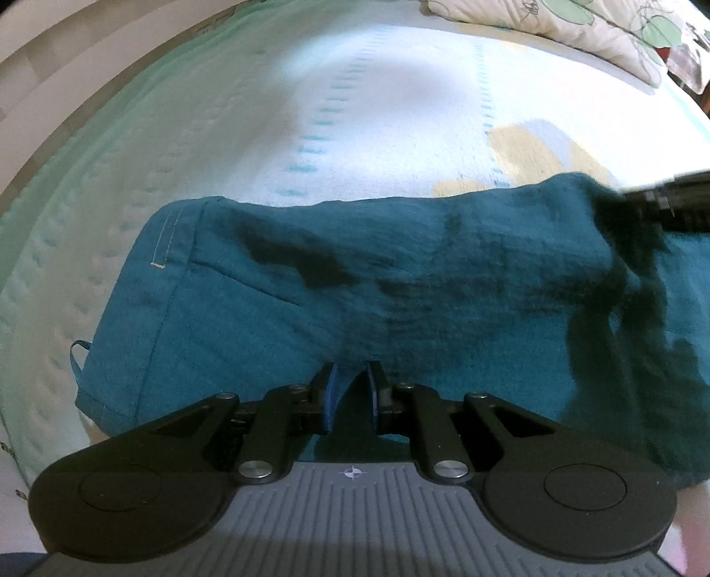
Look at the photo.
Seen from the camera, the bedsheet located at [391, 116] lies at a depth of 24 centimetres.
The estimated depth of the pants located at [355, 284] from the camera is 15 centimetres.
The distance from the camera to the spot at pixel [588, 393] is 13 centimetres.
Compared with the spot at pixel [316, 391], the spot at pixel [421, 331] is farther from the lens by 4 centimetres.
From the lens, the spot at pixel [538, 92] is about 27 centimetres away.
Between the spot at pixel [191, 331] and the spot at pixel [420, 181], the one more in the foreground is the spot at pixel [191, 331].
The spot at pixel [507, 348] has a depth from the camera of 14 centimetres.
